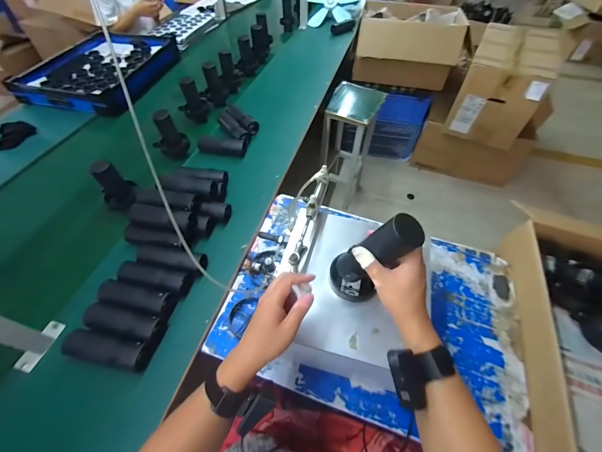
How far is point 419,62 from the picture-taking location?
63.64 inches

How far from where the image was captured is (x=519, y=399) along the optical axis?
58.2 centimetres

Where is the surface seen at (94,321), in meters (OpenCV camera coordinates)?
(-0.440, 0.203, 0.599)

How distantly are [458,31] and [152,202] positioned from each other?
170.8 cm

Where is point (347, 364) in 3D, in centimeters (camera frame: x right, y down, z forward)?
(10.1, 30.3, 61.6)

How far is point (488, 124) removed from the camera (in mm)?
1534

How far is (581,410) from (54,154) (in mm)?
1652

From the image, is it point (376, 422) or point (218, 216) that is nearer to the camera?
point (376, 422)

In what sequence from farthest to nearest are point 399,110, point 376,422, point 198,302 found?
1. point 399,110
2. point 198,302
3. point 376,422

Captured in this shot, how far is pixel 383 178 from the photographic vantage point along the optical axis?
204.6cm

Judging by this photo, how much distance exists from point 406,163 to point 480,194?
544 millimetres

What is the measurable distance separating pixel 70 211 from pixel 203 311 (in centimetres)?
51.7

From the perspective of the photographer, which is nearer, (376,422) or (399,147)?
(376,422)

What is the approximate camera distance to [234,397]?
39.5 cm

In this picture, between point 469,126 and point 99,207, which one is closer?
point 99,207

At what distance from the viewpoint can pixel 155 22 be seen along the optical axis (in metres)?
1.754

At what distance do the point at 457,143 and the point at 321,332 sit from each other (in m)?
1.807

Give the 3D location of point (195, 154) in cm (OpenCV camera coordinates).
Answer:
(-37.5, -25.5, 100.3)

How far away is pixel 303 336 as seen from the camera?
0.488m

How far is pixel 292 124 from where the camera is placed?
1127 millimetres

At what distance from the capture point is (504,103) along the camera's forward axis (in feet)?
4.755

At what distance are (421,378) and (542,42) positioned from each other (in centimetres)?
212.7

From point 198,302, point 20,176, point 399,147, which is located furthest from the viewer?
point 399,147
